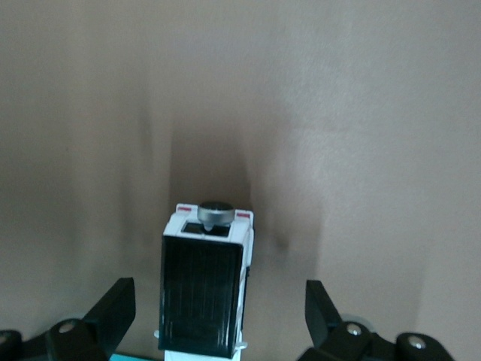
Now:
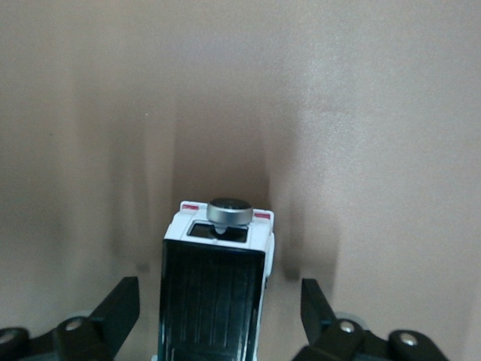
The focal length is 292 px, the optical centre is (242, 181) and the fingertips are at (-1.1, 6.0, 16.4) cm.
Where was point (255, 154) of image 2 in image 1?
[238, 164]
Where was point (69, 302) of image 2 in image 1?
[84, 290]
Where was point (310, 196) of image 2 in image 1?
[285, 195]
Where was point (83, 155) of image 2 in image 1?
[94, 160]
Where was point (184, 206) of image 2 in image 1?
[179, 208]
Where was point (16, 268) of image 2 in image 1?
[37, 262]
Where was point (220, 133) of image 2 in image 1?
[209, 146]
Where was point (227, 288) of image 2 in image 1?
[213, 273]
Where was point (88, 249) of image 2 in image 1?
[99, 242]
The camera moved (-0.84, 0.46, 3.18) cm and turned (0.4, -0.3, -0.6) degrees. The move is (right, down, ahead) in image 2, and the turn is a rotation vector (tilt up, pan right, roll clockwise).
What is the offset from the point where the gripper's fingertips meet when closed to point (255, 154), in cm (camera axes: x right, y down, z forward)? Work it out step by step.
Match in image 1: (238, 164)
Lens distortion: small
Corrected for the turn = (238, 164) rotated by (-0.4, 0.3, 0.6) degrees = (240, 166)
Disparity in x = 240 - 255 = -15 px
Pixels from centre = 240 - 242 = -2 px
Depth = (focal length * move right - pixels from centre * move ahead) / disparity = (292 * (-0.84) - (-2) * 3.18) / (-15) = (-245.28 - (-6.36)) / (-15) = -238.92 / (-15) = 15.9 cm
Right of the camera = (x - centre x) * depth / focal length = (255 - 242) * 15.9 / 292 = 0.7 cm
Down from the camera = (y - centre y) * depth / focal length = (154 - 181) * 15.9 / 292 = -1.5 cm
From the fingertips = (right, down, depth) - fingertips = (0.7, -1.5, 15.9) - (-1.1, 6.0, 16.4) = (1.8, -7.5, -0.5) cm
Would the fingertips close on that exact spot? no
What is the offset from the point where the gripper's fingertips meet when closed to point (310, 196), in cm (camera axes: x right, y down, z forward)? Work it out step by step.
Match in image 1: (285, 195)
Lens distortion: small
Corrected for the turn = (285, 195) rotated by (-0.4, 0.3, 0.6) degrees = (286, 198)
Disparity in x = 286 - 310 = -24 px
Pixels from centre = 286 - 242 = 44 px
Depth = (focal length * move right - pixels from centre * move ahead) / disparity = (292 * (-0.84) - 44 * 3.18) / (-24) = (-245.28 - 139.92) / (-24) = -385.2 / (-24) = 16.1 cm
Right of the camera = (x - centre x) * depth / focal length = (310 - 242) * 16.1 / 292 = 3.7 cm
Down from the camera = (y - centre y) * depth / focal length = (196 - 181) * 16.1 / 292 = 0.8 cm
From the fingertips = (right, down, depth) - fingertips = (3.7, 0.8, 16.1) - (-1.1, 6.0, 16.4) = (4.8, -5.2, -0.3) cm
Would the fingertips close on that exact spot? no
